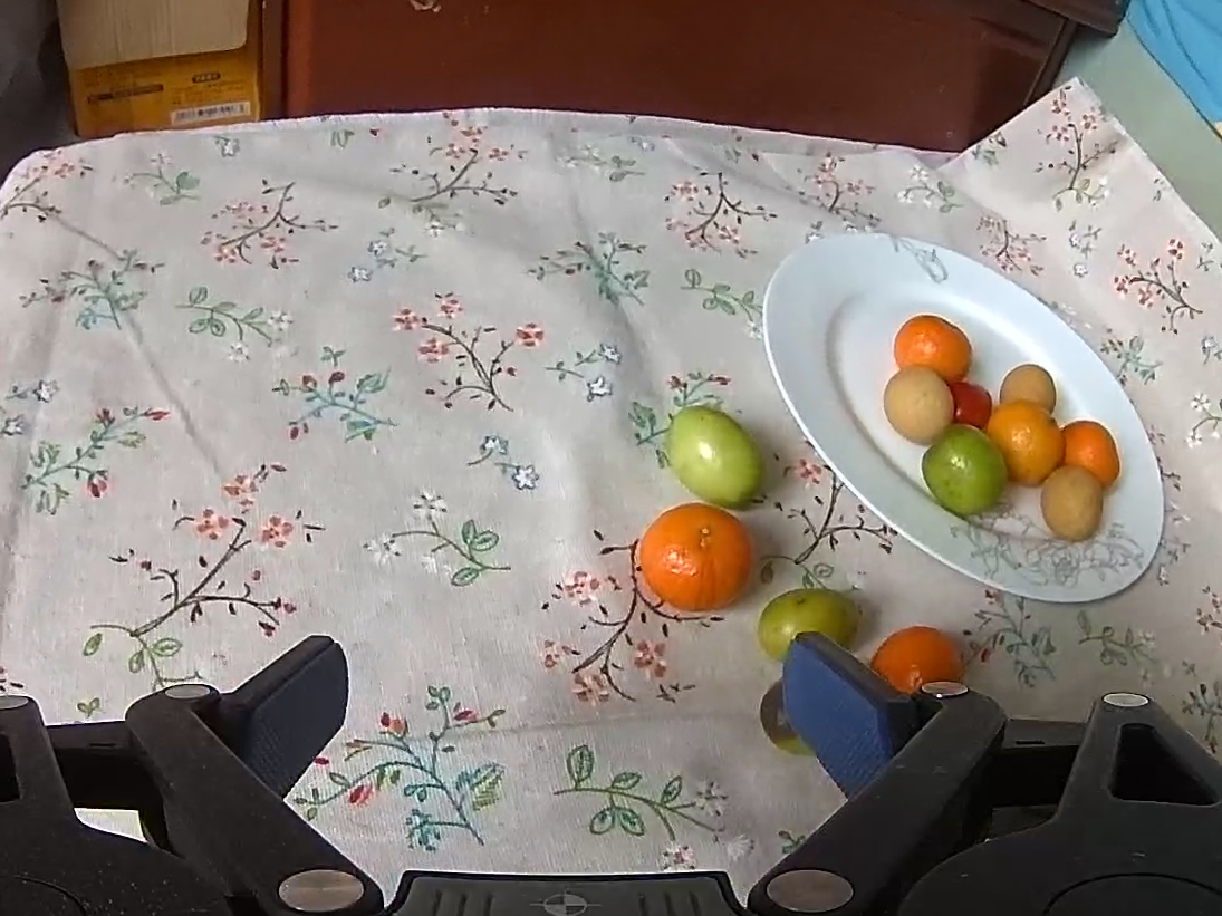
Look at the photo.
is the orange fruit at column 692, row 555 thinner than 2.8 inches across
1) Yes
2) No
1
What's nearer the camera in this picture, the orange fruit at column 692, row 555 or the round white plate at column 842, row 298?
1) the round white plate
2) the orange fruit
2
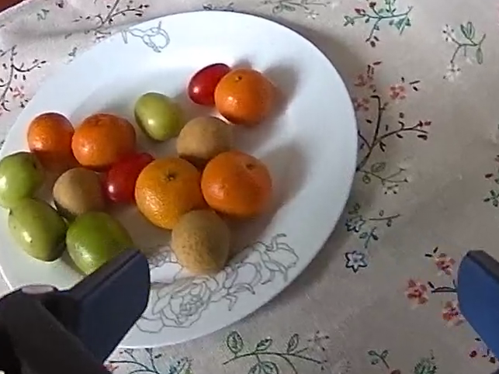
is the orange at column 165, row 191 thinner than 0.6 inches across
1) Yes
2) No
2
